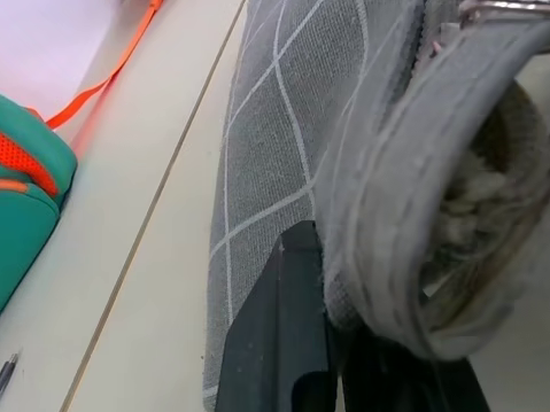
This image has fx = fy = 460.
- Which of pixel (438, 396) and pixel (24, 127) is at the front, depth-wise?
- Pixel (438, 396).
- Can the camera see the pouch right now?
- Yes.
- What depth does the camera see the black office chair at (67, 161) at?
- No black office chair visible.
